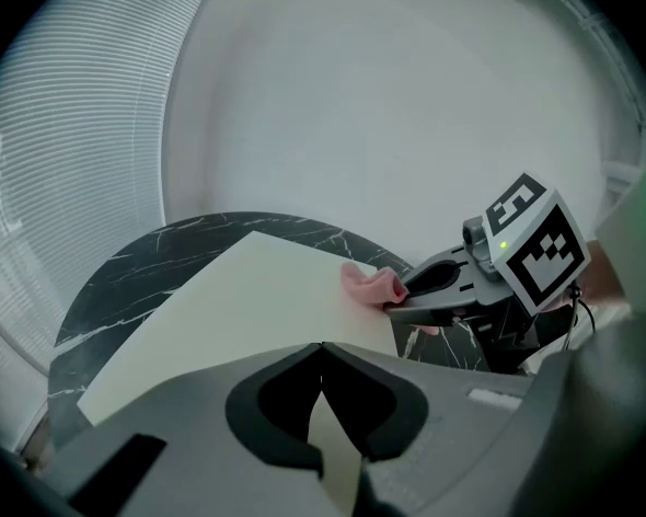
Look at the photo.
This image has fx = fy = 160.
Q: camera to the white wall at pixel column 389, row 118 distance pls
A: 57.7 cm
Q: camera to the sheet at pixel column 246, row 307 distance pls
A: 15.6 cm
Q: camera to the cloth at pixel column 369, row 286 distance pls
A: 18.4 cm
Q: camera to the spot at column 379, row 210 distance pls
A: 76.6 cm
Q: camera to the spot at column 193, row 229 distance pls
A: 33.6 cm
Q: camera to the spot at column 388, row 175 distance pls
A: 68.9 cm
